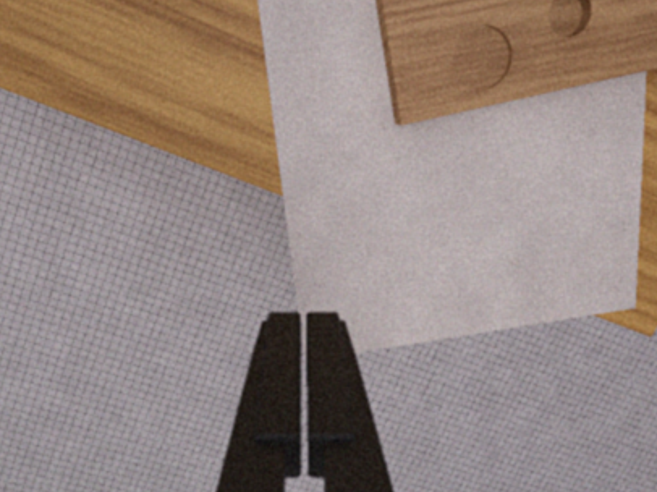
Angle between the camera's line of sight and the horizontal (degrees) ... 71
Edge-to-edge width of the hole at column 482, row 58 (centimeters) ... 4.2
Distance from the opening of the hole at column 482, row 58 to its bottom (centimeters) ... 0.4
